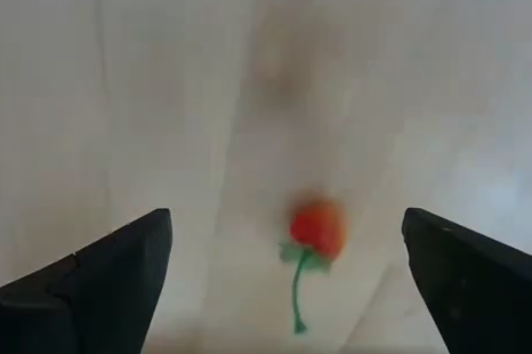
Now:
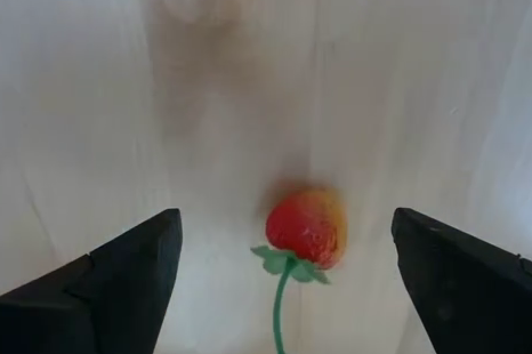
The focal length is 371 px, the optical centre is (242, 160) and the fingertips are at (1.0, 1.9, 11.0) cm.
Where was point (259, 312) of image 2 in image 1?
[269, 292]
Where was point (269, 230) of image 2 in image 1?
[293, 229]
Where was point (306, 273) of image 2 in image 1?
[316, 264]
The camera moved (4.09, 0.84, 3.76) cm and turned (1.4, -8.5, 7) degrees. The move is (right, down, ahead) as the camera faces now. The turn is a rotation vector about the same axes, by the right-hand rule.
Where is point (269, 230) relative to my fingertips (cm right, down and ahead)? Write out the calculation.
In image 1: (293, 229)
Lens distortion: small
Corrected for the turn = (293, 229) rotated by (-1.4, 8.5, -7) degrees = (360, 230)
Disparity in x = 360 − 269 = 91 px
Pixels from centre = 360 − 242 = 118 px
Depth = (focal length × move right − pixels from centre × move ahead) / disparity = (371 × 4.09 − 118 × 3.76) / 91 = (1517.39 − 443.68) / 91 = 1073.71 / 91 = 11.8 cm
Right of the camera = (x − centre x) × depth / focal length = (269 − 242) × 11.8 / 371 = 0.9 cm
Down from the camera = (y − centre y) × depth / focal length = (230 − 160) × 11.8 / 371 = 2.2 cm
Offset = (right, down, depth) − fingertips = (0.9, 2.2, 11.8) − (1.0, 1.9, 11.0) = (-0.1, 0.3, 0.8) cm
Is that point where the fingertips would close? maybe
